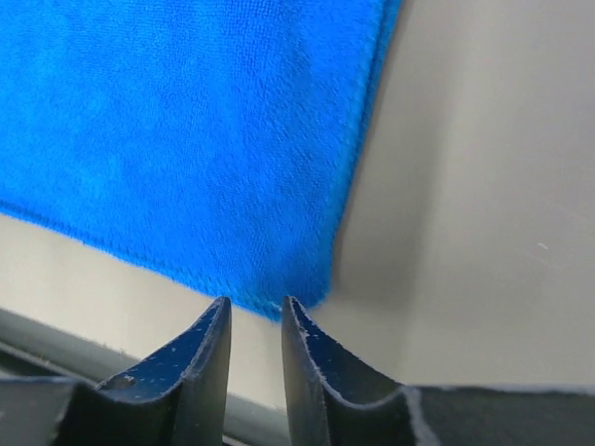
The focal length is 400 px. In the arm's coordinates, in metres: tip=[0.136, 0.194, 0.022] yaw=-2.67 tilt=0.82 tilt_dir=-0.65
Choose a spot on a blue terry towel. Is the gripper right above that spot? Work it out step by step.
Blue terry towel: pixel (182, 136)
Spot straight below the gripper: (269, 296)
Offset right in the image ≈ -0.037 m
Offset up in the image ≈ 0.064 m
Image right, in the arm's axes = (cos(yaw), sin(yaw)) = (cos(-2.67), sin(-2.67)) = (-0.891, -0.454)
Image up, in the arm's axes = (-sin(yaw), cos(yaw)) = (0.454, -0.891)
Move = offset right * image right + offset up * image up = -0.037 * (-0.891, -0.454) + 0.064 * (0.454, -0.891) = (0.062, -0.040) m
New position = tip + move = (0.136, 0.194) + (0.062, -0.040) = (0.198, 0.154) m
Distance to move = sqrt(0.062^2 + (-0.040)^2) = 0.074 m
Lined up (within 0.02 m)? 0.074 >= 0.02, so no
